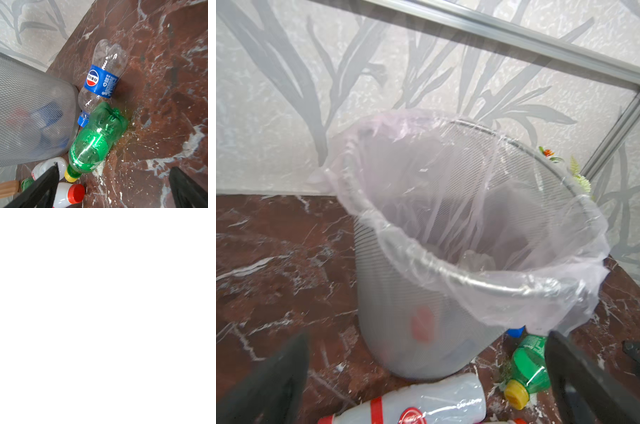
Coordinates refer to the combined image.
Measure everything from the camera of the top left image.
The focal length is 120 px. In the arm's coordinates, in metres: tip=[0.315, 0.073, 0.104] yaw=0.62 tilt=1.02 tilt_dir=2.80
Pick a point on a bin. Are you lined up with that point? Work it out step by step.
Bin: at (22, 100)
Going straight down, the gripper lands at: (158, 160)
Error right in the image ~ -0.190 m
Error up in the image ~ 0.094 m
Image right, in the arm's axes = (cos(yaw), sin(yaw)) = (cos(0.62), sin(0.62)) = (0.814, 0.581)
Image up, in the arm's axes = (-sin(yaw), cos(yaw)) = (-0.581, 0.814)
Move = error right * image right + error up * image up = -0.190 * (0.814, 0.581) + 0.094 * (-0.581, 0.814) = (-0.209, -0.034) m
New position = tip + move = (0.315, 0.073) + (-0.209, -0.034) = (0.106, 0.039) m
Distance to move = sqrt((-0.209)**2 + (-0.034)**2) = 0.212 m
Lined up (within 0.02 m)? 0.212 >= 0.02, so no
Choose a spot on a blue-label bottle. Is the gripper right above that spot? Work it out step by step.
Blue-label bottle: at (103, 79)
Going straight down, the gripper lands at: (158, 160)
Error right in the image ~ -0.061 m
Error up in the image ~ 0.120 m
Image right, in the arm's axes = (cos(yaw), sin(yaw)) = (cos(0.62), sin(0.62)) = (0.814, 0.581)
Image up, in the arm's axes = (-sin(yaw), cos(yaw)) = (-0.581, 0.814)
Move = error right * image right + error up * image up = -0.061 * (0.814, 0.581) + 0.120 * (-0.581, 0.814) = (-0.119, 0.062) m
New position = tip + move = (0.315, 0.073) + (-0.119, 0.062) = (0.196, 0.135) m
Distance to move = sqrt((-0.119)**2 + 0.062**2) = 0.134 m
Lined up (within 0.02 m)? 0.134 >= 0.02, so no
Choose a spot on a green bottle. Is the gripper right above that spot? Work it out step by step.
Green bottle: at (94, 140)
Going straight down, the gripper lands at: (158, 160)
Error right in the image ~ -0.074 m
Error up in the image ~ 0.025 m
Image right, in the arm's axes = (cos(yaw), sin(yaw)) = (cos(0.62), sin(0.62)) = (0.814, 0.581)
Image up, in the arm's axes = (-sin(yaw), cos(yaw)) = (-0.581, 0.814)
Move = error right * image right + error up * image up = -0.074 * (0.814, 0.581) + 0.025 * (-0.581, 0.814) = (-0.075, -0.023) m
New position = tip + move = (0.315, 0.073) + (-0.075, -0.023) = (0.240, 0.050) m
Distance to move = sqrt((-0.075)**2 + (-0.023)**2) = 0.078 m
Lined up (within 0.02 m)? 0.078 >= 0.02, so no
